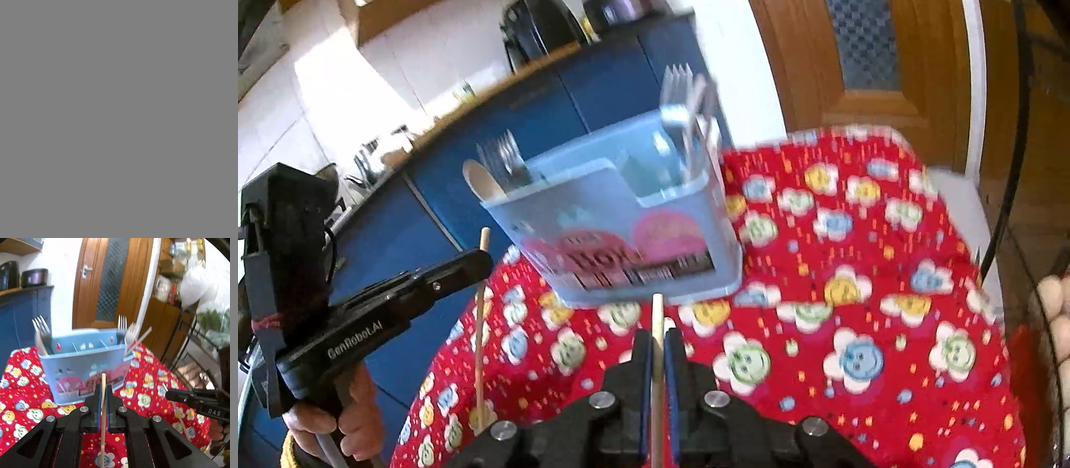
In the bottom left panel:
Operator: Find the depth of the spot at pixel (118,294). Measure in cm. Roughly is fine. Digits only.
Robot: 124
Operator: What is the distance between the camera and the metal fork at (122,326) (cm)? Roughly is fine. Digits only.
Robot: 26
Operator: Tell me the distance from the camera to the red cloth at (144,379). Measure in cm. Roughly is fine. Digits only.
Robot: 33
Operator: How much distance separates the camera from the white plastic fork at (132,334) (cm)? Roughly is fine. Digits only.
Robot: 25
Operator: Camera distance of the spot at pixel (113,327) (cm)? Roughly is fine. Digits only.
Robot: 148
Operator: What's the distance to the spot at pixel (140,317) from the camera position (cm)? Roughly is fine. Digits only.
Robot: 146
Operator: Which one is closer to the lens, the spot at pixel (70,297) or the spot at pixel (137,384), in this image?
Robot: spot at pixel (137,384)
